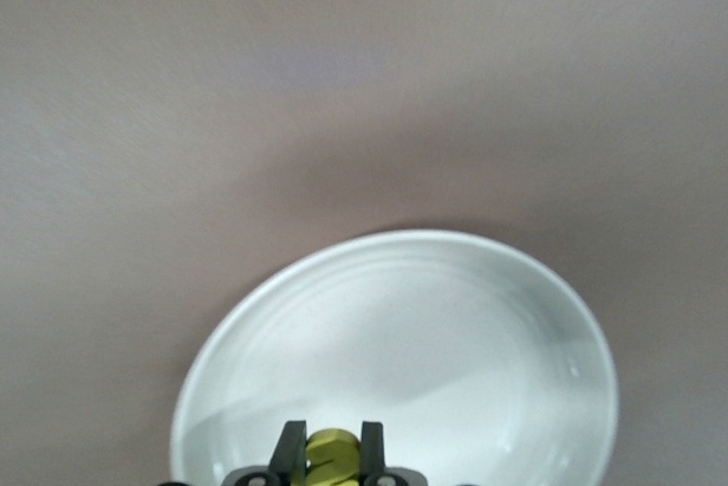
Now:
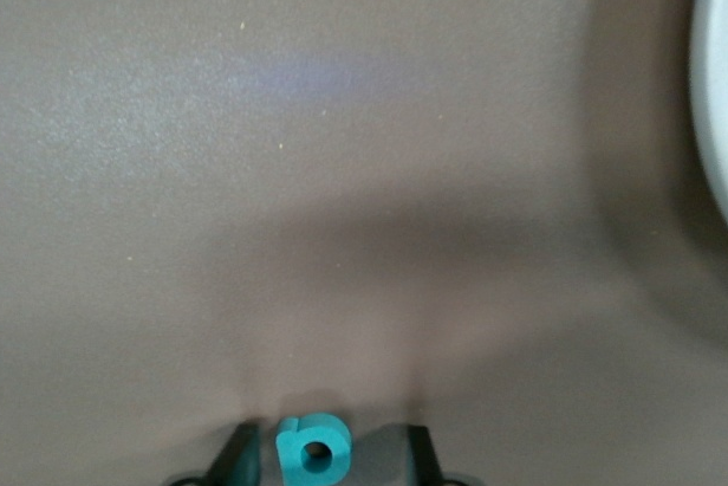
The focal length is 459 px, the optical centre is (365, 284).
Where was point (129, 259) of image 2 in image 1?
out of view
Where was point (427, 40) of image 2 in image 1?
[70, 481]
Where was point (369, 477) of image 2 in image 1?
out of view
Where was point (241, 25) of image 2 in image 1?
out of view
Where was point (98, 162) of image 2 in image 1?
out of view
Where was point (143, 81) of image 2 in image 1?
out of view
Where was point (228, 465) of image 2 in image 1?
on the gripper
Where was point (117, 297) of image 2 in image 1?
out of view
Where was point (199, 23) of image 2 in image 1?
out of view
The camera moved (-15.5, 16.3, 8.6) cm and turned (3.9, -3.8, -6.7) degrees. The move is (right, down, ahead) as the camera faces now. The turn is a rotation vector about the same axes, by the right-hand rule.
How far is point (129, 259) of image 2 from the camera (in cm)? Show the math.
Same point in image 1: out of view, so can't triangulate
Depth by eye ≈ 14.4 cm
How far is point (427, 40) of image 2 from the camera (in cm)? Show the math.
Same point in image 1: (70, 481)
Lens distortion: small
Without the rotation = (70, 481) rotated by (-3.9, 3.8, 6.7) degrees = (81, 476)
Parallax in y = 476 − 40 = 436 px
Pixels from centre = 476 − 284 = 192 px
Depth = (focal length × move down − pixels from centre × move ahead) ÷ parallax = (459 × 16.3 − 192 × 8.6) ÷ 436 = (7481.7 − 1651.2) ÷ 436 = 5830.5 ÷ 436 = 13.4 cm
